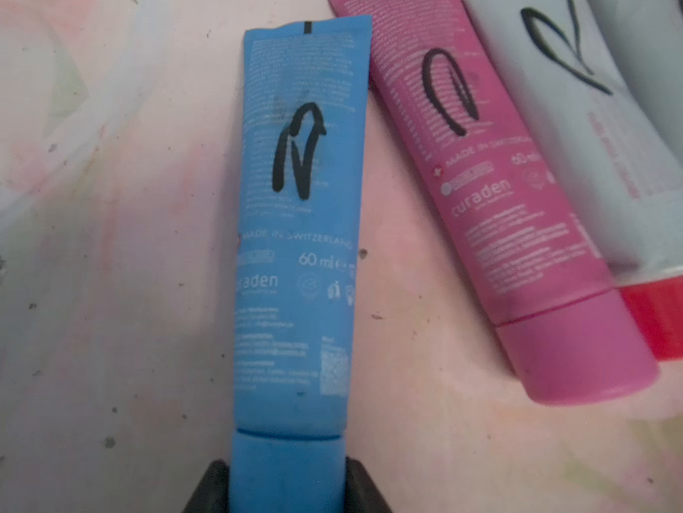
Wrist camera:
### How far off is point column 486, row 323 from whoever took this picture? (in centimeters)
11.4 cm

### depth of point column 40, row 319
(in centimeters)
8.9 cm

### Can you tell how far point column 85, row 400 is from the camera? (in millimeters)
86 mm

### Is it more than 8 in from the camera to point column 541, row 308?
no

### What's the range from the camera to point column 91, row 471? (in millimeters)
82 mm

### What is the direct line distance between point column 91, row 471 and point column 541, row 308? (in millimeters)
128 mm

